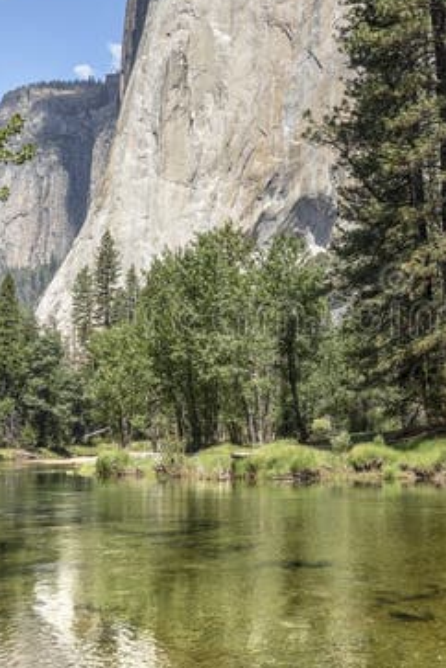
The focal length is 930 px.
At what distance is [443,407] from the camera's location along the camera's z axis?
3103 cm

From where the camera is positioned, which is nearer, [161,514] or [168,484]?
[161,514]

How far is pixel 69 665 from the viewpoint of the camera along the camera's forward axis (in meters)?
7.67

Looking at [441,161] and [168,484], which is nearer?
[441,161]

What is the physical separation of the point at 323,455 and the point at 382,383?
5.06m

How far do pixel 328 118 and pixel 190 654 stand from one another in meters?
31.2

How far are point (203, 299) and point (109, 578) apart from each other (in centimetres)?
4352

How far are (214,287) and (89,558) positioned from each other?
135 feet

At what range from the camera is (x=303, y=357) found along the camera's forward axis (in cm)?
5482

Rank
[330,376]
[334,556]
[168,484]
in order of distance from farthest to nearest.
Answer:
1. [330,376]
2. [168,484]
3. [334,556]

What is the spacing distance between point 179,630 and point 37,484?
37815 millimetres

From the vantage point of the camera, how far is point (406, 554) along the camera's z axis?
41.7ft

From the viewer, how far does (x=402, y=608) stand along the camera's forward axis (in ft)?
30.3

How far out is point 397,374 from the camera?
33.7 meters

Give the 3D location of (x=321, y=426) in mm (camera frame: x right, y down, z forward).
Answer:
(6146, 5652, 56953)

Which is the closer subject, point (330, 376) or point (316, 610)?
point (316, 610)

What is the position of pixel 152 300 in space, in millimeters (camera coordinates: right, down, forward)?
(-5176, -2518, 70324)

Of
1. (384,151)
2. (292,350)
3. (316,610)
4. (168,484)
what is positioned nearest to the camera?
(316,610)

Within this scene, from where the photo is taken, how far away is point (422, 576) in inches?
430

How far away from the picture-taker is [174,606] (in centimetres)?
1011

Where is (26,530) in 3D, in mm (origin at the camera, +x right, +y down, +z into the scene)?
(-4019, 4082, 19915)

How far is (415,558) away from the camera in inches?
486

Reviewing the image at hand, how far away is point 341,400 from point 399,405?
802 inches
